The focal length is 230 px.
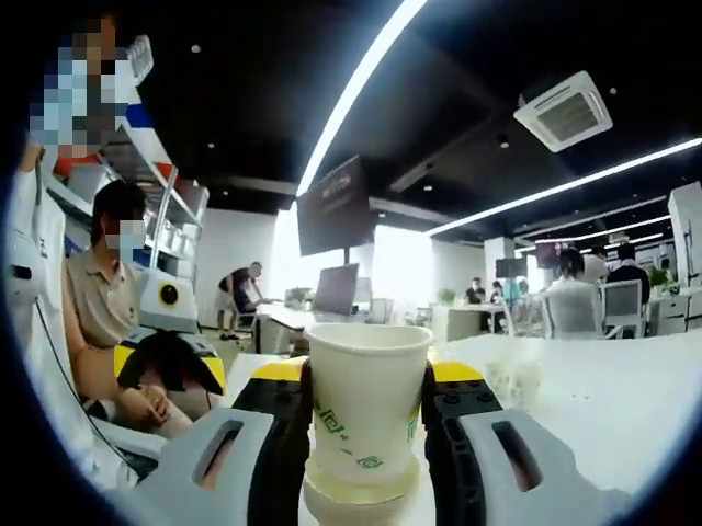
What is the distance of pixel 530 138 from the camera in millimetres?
2353

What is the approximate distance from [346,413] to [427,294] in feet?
19.901

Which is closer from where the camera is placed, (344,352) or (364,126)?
(344,352)

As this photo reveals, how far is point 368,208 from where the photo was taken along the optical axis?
90.7cm

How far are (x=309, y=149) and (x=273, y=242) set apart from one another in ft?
8.221

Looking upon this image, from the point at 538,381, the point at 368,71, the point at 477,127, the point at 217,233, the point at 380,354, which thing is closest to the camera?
the point at 380,354

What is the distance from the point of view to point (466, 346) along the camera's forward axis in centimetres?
87.7

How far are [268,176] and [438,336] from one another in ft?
14.469

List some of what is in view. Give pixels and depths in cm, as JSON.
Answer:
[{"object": "paper cup", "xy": [365, 412], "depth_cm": 8.1}]

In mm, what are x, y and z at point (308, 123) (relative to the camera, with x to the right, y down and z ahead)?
(-708, -1725, 2615)

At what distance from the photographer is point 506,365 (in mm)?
397

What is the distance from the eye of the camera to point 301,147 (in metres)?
3.126

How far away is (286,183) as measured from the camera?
13.088 feet

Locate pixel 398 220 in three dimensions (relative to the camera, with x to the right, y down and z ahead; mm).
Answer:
(921, -901, 5930)

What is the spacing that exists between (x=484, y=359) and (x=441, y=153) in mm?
3268

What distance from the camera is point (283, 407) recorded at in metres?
0.065

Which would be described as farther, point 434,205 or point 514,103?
point 434,205

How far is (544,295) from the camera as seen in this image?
117.5 centimetres
